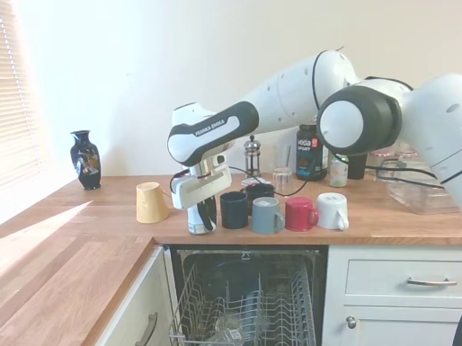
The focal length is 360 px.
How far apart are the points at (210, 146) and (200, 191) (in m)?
0.24
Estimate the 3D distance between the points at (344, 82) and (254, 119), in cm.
16.9
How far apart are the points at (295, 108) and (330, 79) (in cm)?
7.8
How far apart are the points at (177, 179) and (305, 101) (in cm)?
41.6
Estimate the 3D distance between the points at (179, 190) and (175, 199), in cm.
2.7
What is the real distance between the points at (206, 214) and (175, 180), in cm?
14.4
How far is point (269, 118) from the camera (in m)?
0.68
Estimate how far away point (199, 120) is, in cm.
83.8
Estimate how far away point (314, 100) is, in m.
0.62
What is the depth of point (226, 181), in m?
1.04
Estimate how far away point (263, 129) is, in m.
0.70
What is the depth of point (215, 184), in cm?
101.3
